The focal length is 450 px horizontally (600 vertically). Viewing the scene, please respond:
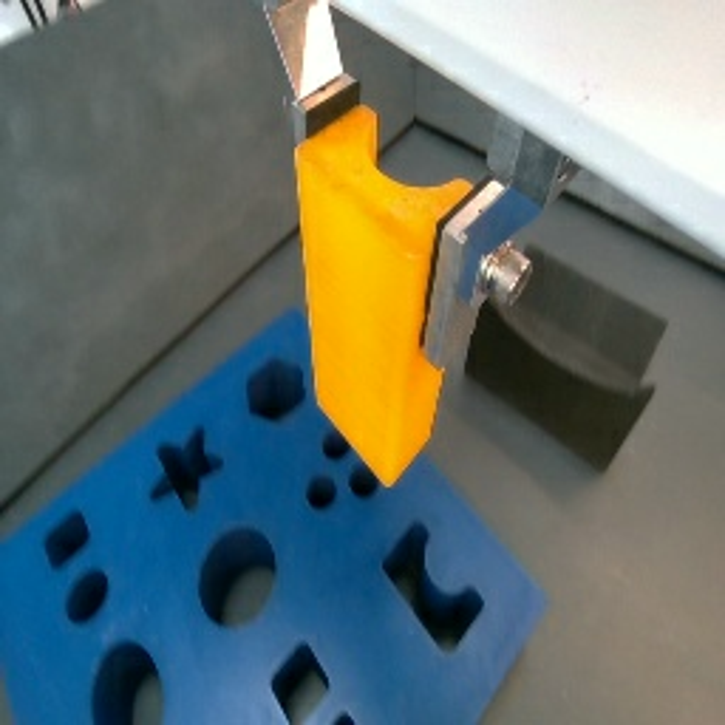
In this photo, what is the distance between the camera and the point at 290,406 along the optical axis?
35.0cm

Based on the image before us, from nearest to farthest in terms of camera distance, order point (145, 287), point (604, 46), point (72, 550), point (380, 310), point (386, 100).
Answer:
point (604, 46), point (380, 310), point (72, 550), point (145, 287), point (386, 100)

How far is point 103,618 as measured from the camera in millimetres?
236

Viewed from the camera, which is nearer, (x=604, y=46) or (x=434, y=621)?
(x=604, y=46)

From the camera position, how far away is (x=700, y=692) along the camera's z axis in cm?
25.7

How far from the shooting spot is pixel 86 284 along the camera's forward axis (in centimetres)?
35.3

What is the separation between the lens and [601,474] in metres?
0.325

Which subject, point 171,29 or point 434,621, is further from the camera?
point 171,29

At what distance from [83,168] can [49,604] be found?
25.1 centimetres

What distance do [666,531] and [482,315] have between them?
16.7 cm

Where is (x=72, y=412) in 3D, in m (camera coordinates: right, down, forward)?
(-0.221, 0.027, 0.345)

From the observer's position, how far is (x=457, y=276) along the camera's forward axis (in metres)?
0.107

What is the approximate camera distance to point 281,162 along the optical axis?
45.2cm

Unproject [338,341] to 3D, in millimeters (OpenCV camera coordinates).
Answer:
(-6, -7, 160)

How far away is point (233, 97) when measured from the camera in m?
0.426

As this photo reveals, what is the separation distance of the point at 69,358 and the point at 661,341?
1.621ft

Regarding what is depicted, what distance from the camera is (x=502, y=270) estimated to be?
0.106 meters

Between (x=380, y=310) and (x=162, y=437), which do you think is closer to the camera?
(x=380, y=310)

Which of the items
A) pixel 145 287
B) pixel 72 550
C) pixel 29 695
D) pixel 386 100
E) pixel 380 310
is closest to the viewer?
pixel 380 310

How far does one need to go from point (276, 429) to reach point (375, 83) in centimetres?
37.3

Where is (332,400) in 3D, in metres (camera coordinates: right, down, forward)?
(-0.009, 0.011, 0.186)

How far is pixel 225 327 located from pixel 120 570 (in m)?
0.193

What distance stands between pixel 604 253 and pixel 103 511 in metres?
0.465
